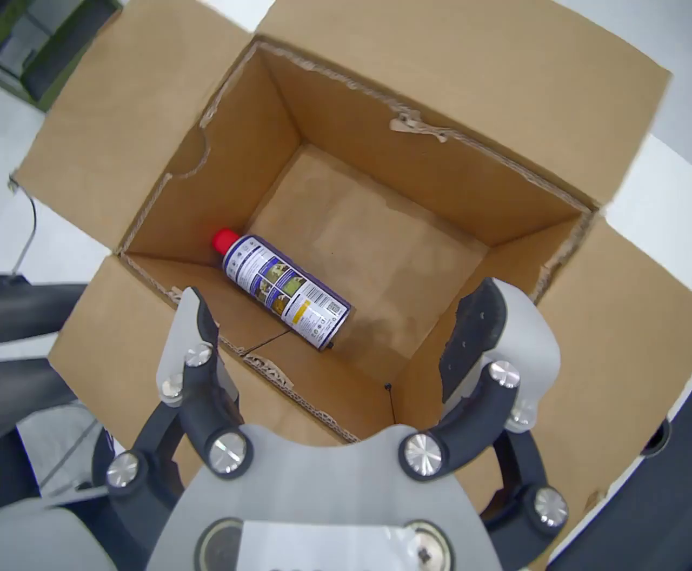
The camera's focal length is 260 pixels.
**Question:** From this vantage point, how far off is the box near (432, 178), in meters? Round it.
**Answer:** Approx. 0.25 meters

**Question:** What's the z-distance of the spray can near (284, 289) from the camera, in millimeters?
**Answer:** Approx. 289 millimeters

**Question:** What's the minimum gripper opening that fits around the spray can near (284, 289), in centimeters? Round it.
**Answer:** Approx. 6 centimeters

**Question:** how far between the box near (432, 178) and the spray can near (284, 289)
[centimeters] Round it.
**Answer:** Approx. 19 centimeters

